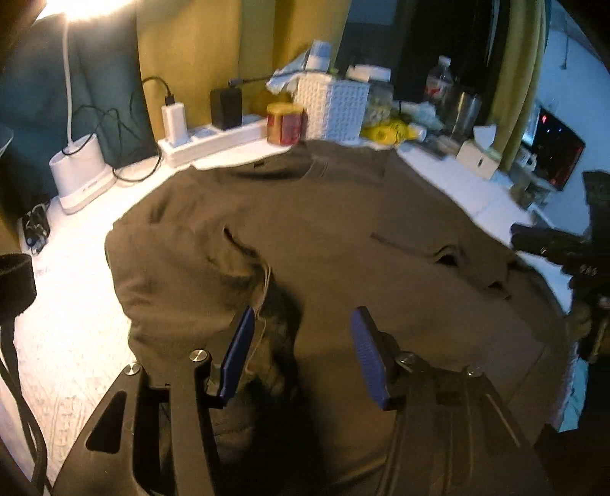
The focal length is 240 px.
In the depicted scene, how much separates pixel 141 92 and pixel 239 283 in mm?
327

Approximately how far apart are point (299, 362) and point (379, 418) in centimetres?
6.7

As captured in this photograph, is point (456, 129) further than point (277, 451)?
Yes

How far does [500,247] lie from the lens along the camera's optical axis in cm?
22.0

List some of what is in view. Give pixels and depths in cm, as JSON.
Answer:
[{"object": "dark brown T-shirt", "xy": [343, 237], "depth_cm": 21.7}]

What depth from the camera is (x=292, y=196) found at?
24.7 cm

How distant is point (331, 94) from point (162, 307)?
32.5 centimetres

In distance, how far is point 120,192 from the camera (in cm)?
23.5

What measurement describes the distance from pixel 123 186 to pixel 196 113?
0.161m

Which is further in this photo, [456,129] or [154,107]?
[456,129]

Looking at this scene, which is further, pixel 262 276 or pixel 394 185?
pixel 394 185

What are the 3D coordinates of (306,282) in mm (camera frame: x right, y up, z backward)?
(2, -24, -179)

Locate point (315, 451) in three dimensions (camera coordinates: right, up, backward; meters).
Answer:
(0.007, -0.117, -0.101)

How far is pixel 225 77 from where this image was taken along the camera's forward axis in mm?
274

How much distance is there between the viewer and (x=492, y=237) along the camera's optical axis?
0.235 metres

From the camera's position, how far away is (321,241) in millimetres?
210

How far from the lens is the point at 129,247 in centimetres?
14.9

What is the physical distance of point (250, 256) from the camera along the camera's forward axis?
0.599 ft
